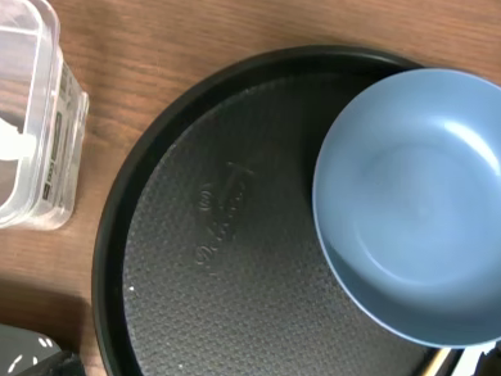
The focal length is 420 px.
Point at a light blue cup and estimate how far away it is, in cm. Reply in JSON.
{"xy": [443, 199], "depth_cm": 34.4}
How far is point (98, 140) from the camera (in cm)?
31.7
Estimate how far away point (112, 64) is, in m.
0.326
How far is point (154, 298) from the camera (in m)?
0.304
